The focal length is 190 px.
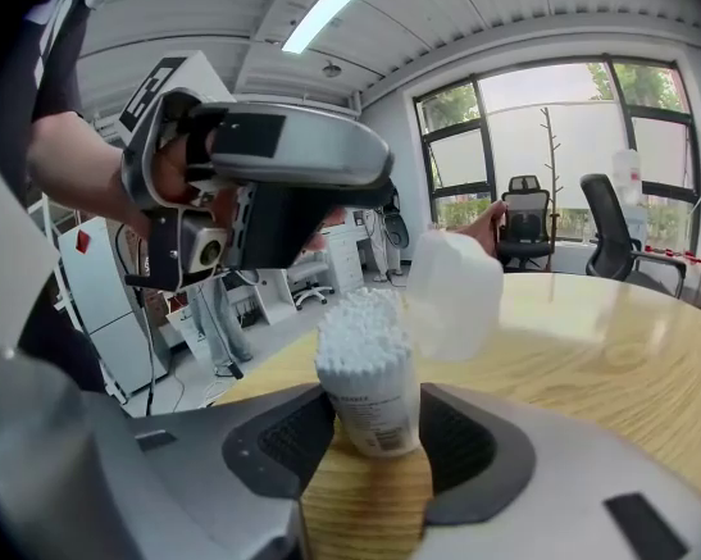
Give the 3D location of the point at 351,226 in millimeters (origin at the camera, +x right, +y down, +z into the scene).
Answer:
(12, -845, 2981)

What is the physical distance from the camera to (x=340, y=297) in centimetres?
236.5

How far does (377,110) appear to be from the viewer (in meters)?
2.480

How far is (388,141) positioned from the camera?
2560 millimetres

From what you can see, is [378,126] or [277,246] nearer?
[277,246]

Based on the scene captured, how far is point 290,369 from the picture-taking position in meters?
0.185

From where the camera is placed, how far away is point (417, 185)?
8.247ft

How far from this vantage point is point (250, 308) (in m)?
2.298

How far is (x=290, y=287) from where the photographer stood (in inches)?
102.34

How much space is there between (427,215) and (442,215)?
266 mm

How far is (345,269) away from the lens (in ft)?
8.088

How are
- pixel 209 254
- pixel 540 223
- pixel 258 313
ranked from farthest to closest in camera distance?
1. pixel 258 313
2. pixel 540 223
3. pixel 209 254

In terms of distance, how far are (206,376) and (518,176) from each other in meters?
3.565

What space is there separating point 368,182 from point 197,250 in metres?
0.121

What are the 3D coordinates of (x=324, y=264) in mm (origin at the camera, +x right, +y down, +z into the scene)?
(-315, -190, 2371)

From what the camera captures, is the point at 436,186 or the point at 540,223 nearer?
the point at 540,223

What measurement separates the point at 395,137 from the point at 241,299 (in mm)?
3051

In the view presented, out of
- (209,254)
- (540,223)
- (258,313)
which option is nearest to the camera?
(209,254)

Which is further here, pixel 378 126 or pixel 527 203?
pixel 378 126

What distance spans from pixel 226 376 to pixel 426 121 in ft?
12.763

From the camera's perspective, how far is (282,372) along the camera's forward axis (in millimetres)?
184

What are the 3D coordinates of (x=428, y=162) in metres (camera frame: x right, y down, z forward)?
(1.112, -1.773, 2.477)

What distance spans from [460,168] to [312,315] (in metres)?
2.704
